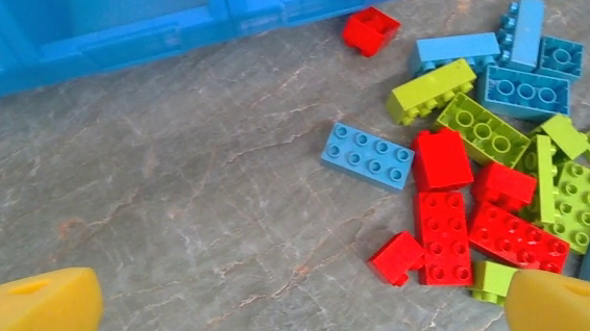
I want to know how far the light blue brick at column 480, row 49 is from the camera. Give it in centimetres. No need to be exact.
Estimated at 32 cm.

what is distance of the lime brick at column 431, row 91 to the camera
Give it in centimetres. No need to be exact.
31 cm or so.

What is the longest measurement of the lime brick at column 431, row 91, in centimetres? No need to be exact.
About 7 cm.

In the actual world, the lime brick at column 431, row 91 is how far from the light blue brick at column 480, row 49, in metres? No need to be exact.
I'd say 0.06 m.

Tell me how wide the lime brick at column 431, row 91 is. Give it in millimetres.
Probably around 26 mm.

